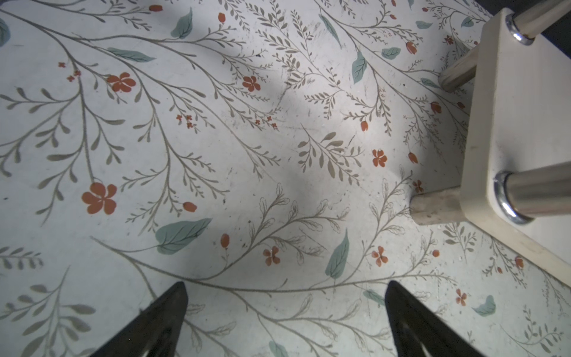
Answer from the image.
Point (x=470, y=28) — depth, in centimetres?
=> Approximately 28.3 cm.
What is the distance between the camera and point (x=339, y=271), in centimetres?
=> Approximately 14.8 cm.
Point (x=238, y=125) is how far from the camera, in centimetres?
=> Approximately 15.5 cm.
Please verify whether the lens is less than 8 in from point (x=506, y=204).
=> Yes.
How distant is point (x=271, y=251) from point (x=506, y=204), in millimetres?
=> Approximately 142 mm.
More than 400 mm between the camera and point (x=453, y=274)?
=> No.
